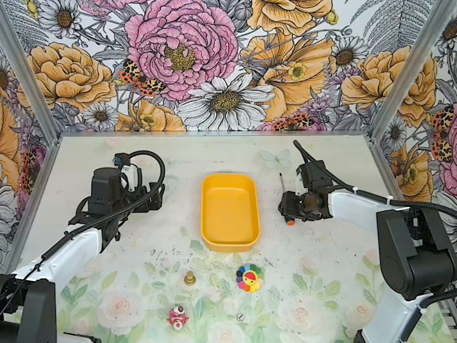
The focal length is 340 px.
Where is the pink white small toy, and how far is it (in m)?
(177, 318), 0.788 m
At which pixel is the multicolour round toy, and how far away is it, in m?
(249, 278), 0.885 m
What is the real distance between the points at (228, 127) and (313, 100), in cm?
31.6
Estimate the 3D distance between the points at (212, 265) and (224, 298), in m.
0.092
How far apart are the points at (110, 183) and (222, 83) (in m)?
0.583
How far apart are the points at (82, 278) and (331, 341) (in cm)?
64.2
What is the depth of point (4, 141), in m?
0.972
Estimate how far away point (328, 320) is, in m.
0.834
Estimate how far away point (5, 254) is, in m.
0.983
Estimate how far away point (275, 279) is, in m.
0.900
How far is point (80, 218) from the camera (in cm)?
66.0
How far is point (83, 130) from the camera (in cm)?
127.4
